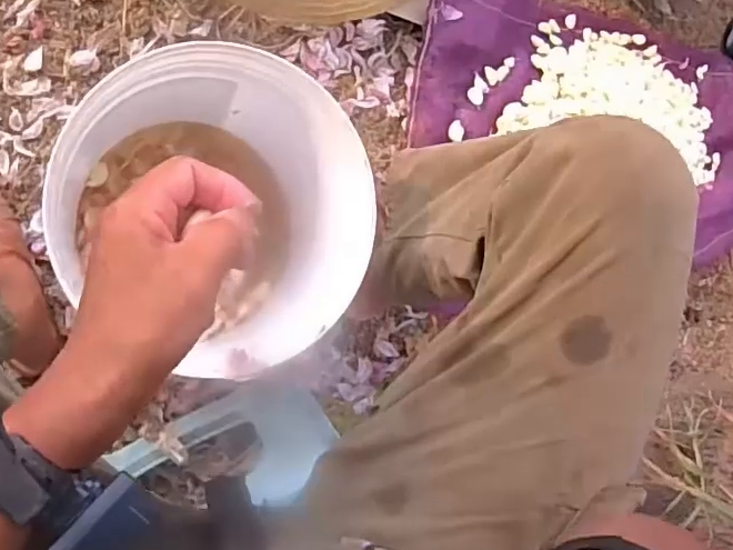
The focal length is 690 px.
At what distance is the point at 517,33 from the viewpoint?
0.978 meters

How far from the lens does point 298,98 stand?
0.579 meters

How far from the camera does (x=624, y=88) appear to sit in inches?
40.86

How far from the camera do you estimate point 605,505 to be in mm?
418

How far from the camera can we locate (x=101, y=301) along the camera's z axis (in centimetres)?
30.3

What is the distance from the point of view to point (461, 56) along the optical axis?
36.76 inches

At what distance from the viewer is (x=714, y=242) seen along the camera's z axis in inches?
41.65

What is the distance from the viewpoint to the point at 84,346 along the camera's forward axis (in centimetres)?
29.2

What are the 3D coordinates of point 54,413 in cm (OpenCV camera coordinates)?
(-13.7, 6.6, 28.1)

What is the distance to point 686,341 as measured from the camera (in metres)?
1.095

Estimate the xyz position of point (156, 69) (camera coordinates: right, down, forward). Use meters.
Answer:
(-0.168, -0.164, 0.514)

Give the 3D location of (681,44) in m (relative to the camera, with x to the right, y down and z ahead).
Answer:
(0.605, -0.410, 1.142)
